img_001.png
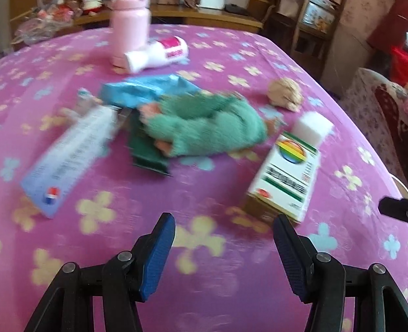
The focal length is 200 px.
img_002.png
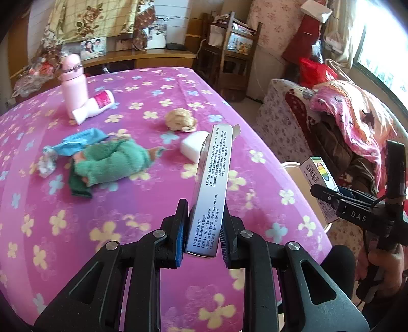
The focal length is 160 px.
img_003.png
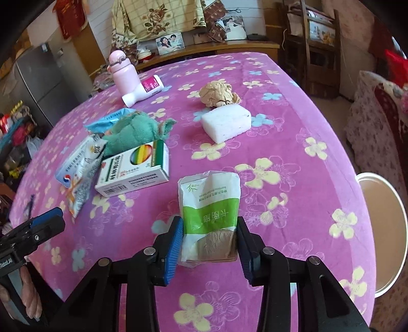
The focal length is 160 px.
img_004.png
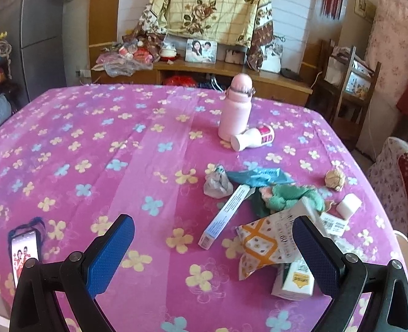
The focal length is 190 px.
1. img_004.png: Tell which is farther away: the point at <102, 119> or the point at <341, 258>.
I think the point at <102, 119>.
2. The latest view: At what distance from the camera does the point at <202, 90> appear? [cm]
Around 74.1 centimeters.
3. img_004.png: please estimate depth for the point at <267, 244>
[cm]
22.9 centimeters or so.
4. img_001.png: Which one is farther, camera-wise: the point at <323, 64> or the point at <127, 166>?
That's the point at <323, 64>.
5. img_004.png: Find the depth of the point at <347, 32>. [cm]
Maybe 109.6 centimeters.
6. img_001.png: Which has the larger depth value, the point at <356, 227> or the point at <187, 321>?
The farther one is the point at <356, 227>.
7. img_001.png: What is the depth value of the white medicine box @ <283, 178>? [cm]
It's 16.9 centimeters away.
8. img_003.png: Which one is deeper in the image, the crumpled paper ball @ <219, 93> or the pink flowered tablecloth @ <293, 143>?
The crumpled paper ball.
